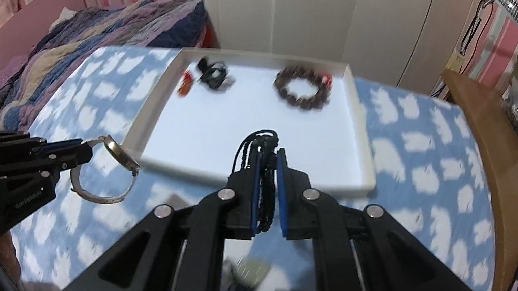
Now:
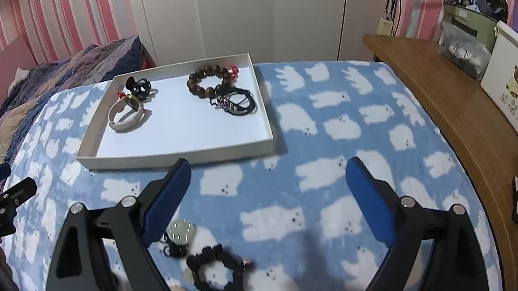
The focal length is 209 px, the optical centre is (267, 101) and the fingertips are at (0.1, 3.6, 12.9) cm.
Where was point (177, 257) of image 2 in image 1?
out of view
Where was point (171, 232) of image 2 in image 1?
[240, 267]
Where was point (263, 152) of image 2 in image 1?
[356, 194]
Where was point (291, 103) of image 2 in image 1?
[385, 138]
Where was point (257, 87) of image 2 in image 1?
[356, 111]
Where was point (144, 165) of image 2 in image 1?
[211, 181]
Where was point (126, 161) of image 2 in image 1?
[193, 172]
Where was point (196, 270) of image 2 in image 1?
out of view
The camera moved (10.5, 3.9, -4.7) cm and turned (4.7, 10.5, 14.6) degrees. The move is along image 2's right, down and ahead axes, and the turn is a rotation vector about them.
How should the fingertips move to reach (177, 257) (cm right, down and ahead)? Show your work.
Match in image 1: out of view, so can't triangulate
Depth by eye ≈ 17.3 cm
Right of the camera ≈ -10.4 cm
Down from the camera ≈ 18.0 cm
From the fingertips = (right, down, depth) - fingertips = (-10.4, 18.0, 17.3) - (0.1, 3.6, 12.9) = (-10.5, 14.4, 4.4) cm
Is that point where the fingertips would close? no
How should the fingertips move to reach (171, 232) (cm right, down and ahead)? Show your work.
Match in image 1: (240, 267)
Lens distortion: too large to triangulate
Depth by eye ≈ 19.1 cm
Right of the camera ≈ -11.3 cm
Down from the camera ≈ 15.5 cm
From the fingertips = (right, down, depth) - fingertips = (-11.3, 15.5, 19.1) - (0.1, 3.6, 12.9) = (-11.4, 11.9, 6.2) cm
Is that point where the fingertips would close? no
